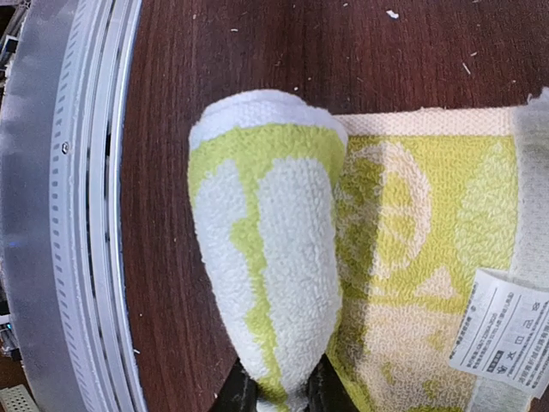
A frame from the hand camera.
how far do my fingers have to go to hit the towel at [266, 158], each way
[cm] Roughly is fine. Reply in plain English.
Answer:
In the end effector's own frame, reaching the towel at [266, 158] takes a move of 0 centimetres left, 7 centimetres up and 0 centimetres back.
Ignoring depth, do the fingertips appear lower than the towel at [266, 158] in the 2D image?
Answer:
Yes.
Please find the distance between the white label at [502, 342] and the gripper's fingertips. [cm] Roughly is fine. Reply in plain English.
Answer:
The straight-line distance between the gripper tips and the white label at [502, 342] is 7 centimetres.
